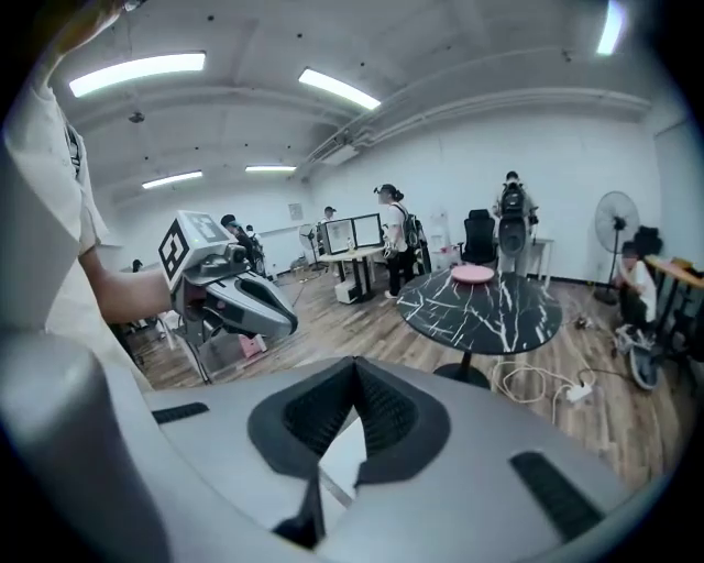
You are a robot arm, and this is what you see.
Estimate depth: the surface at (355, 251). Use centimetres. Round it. It's about 227 cm away.
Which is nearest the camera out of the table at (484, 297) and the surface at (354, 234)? It's the table at (484, 297).
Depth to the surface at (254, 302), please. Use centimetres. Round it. Roughly 16 cm.
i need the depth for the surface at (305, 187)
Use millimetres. The depth is 5061 mm.
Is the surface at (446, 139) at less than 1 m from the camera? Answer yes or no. No
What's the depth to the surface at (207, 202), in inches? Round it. It's about 131 in away.
